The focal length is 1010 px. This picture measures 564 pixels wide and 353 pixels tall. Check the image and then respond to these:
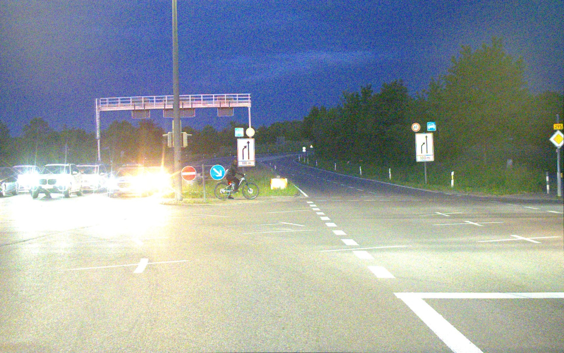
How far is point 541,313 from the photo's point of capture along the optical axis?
34.9 ft

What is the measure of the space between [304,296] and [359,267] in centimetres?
364

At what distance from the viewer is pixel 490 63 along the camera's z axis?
2672 inches

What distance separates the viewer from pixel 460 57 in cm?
7093

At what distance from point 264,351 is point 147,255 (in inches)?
376

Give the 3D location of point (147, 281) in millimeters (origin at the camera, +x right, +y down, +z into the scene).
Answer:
(-1778, 1446, 13517)

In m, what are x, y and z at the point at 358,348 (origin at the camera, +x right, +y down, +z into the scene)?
(0.66, 1.47, 8.49)

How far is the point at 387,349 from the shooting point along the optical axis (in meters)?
8.44

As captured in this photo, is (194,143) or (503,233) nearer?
(503,233)

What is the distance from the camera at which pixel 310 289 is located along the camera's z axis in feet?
41.3

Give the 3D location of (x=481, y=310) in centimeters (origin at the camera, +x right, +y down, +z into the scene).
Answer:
(218, 147, 1089)

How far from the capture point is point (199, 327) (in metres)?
9.65

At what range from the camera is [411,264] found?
15864 millimetres

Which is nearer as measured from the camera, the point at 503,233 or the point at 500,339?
the point at 500,339

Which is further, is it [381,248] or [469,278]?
[381,248]

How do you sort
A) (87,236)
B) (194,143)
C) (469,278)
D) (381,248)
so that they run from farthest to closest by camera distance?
(194,143) → (87,236) → (381,248) → (469,278)

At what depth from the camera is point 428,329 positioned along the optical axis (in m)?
9.59

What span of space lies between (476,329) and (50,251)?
35.5 ft

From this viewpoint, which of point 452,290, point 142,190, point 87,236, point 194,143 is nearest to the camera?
point 452,290

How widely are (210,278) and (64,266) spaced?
110 inches

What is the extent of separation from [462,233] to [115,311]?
13.8m

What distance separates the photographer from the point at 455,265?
52.0 feet

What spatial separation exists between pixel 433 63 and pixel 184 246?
53986mm
